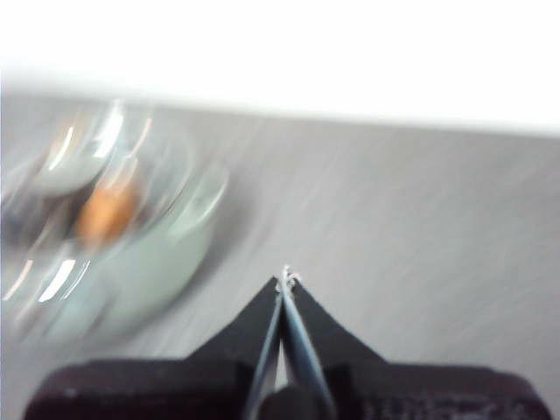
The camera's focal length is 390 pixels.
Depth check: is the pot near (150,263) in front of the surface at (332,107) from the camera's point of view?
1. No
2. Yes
2. Yes
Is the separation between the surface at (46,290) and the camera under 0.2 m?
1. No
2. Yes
1. No
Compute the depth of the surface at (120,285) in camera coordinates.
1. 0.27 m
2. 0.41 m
2. 0.41 m
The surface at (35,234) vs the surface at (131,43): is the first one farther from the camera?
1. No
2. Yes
1. No
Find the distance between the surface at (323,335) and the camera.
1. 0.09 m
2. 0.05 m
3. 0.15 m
1. 0.09 m
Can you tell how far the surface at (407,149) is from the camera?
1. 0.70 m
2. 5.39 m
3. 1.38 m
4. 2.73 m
1. 0.70 m
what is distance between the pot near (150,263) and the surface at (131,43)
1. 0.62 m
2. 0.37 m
1. 0.62 m
